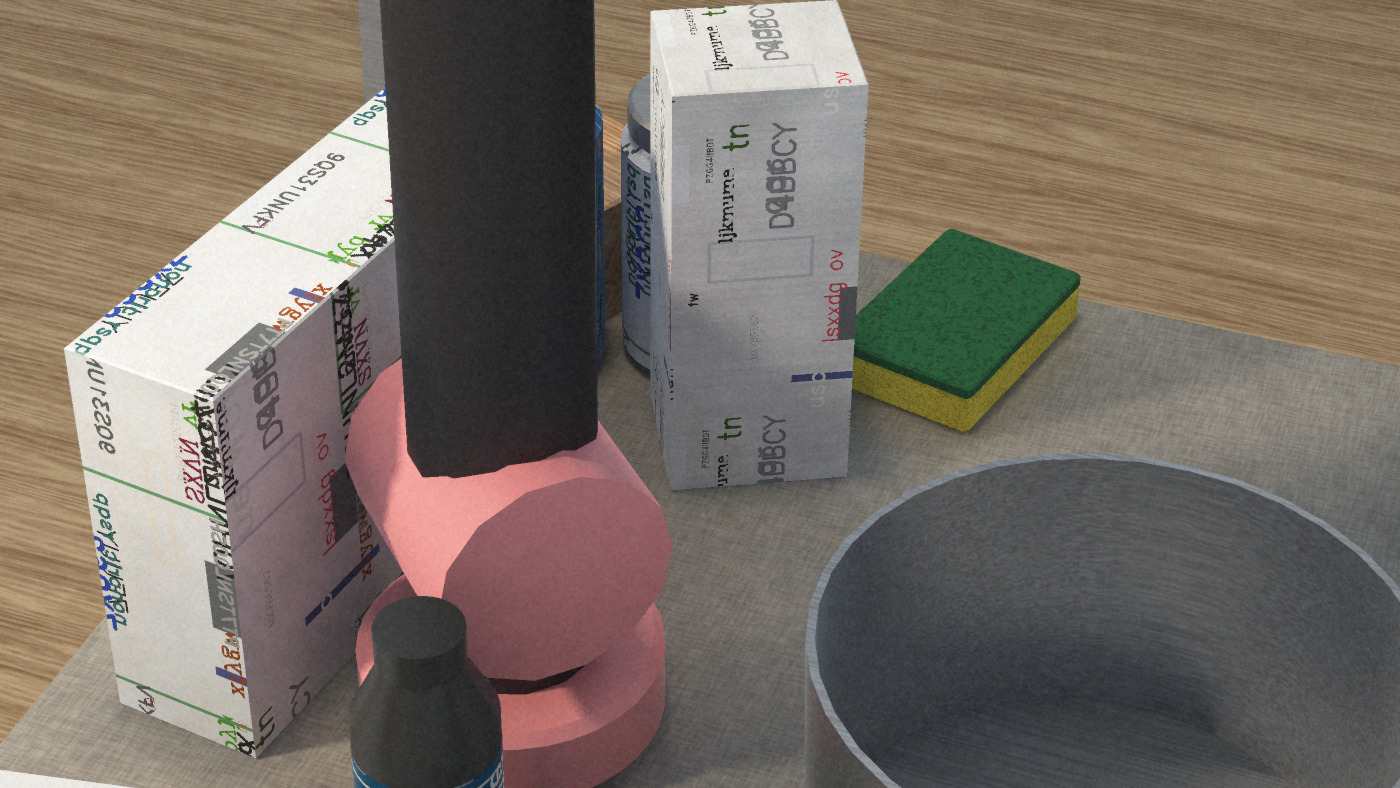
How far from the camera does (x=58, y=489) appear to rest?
2515 millimetres

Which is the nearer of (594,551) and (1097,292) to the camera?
(594,551)

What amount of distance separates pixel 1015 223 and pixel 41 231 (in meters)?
1.021

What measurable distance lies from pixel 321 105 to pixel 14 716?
99.8cm

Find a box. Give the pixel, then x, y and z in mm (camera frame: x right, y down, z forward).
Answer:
[754, 240], at (21, -59, 1046)

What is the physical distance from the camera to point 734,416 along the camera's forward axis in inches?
43.14

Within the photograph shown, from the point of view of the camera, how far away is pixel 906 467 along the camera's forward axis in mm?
1129

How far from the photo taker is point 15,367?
8.743 ft

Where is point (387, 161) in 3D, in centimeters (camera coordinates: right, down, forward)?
(-11.5, -8.6, 100.8)

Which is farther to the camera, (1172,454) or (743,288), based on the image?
(1172,454)

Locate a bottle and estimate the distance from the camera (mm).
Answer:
(424, 705), 866 mm

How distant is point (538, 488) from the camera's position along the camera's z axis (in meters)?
0.896

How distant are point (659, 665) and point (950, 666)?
0.105 meters

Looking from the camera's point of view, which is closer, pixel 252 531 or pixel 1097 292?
pixel 252 531

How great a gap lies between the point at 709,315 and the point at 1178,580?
21.4 centimetres

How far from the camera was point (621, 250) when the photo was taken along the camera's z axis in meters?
1.196

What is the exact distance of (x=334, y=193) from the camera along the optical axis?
0.990 metres

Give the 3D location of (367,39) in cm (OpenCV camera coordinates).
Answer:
(-35.1, -37.4, 288.9)

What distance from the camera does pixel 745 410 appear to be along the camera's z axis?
3.591 feet
